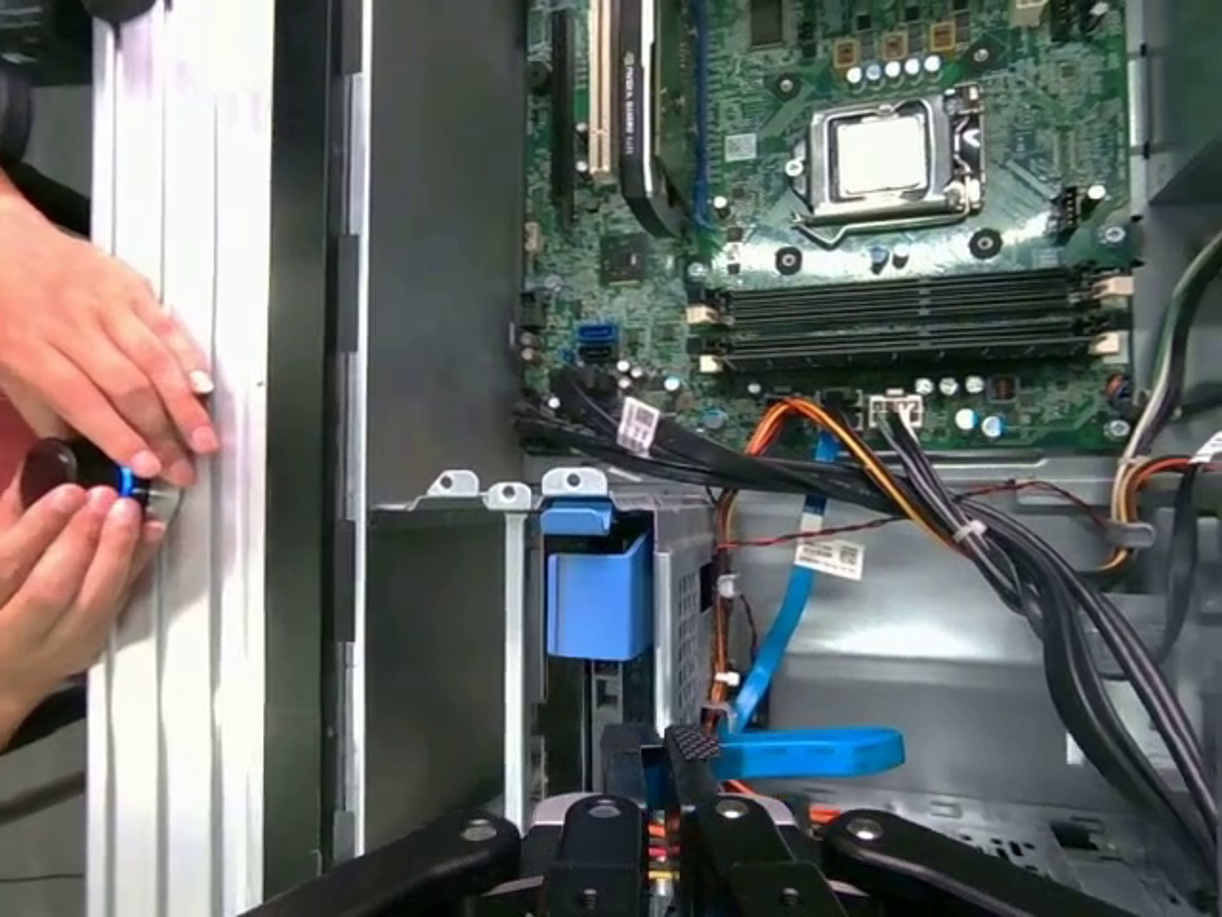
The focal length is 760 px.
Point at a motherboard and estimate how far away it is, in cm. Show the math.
Pixel: (854, 205)
Edges: (526, 225), (1137, 225)
Size in pixels = 1137 − 526 = 611 px
Physical size ≈ 24.7 cm
Depth = focal length × physical size ÷ size in pixels = 760 × 24.7 ÷ 611 = 30.7 cm
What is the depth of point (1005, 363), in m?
0.29
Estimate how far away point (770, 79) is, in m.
0.32
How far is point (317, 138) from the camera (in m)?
0.20
